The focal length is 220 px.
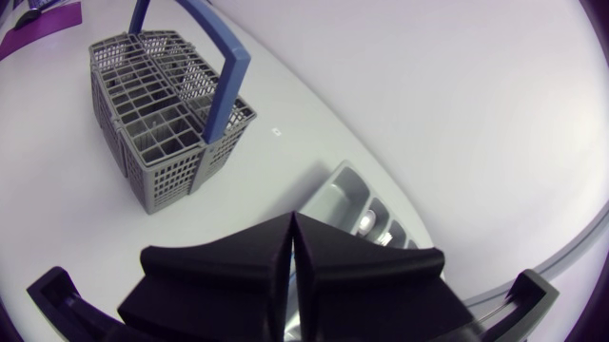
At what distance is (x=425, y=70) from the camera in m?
0.461

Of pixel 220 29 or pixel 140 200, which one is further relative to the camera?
pixel 140 200

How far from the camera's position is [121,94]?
153 mm

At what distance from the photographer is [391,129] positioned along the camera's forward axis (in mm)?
582

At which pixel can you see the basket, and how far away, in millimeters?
(163, 123), 167 millimeters

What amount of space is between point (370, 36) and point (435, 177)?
452mm

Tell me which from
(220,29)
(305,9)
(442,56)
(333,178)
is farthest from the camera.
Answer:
(305,9)

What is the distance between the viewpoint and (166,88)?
19.1 cm

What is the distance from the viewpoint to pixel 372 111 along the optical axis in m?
0.592

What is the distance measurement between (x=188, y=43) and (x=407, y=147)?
23.50 inches

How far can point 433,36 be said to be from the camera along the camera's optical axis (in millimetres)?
407

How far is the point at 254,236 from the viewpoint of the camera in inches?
2.64

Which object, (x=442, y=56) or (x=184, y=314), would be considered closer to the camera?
(x=184, y=314)

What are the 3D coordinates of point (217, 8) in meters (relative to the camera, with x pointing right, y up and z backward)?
(-0.326, 0.634, -0.694)

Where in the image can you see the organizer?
[366, 214]

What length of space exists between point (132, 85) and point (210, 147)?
115 mm

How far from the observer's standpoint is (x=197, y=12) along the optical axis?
0.126 meters

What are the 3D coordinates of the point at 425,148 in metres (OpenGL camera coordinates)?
(0.376, 0.033, -0.546)

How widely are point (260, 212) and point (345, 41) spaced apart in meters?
0.514
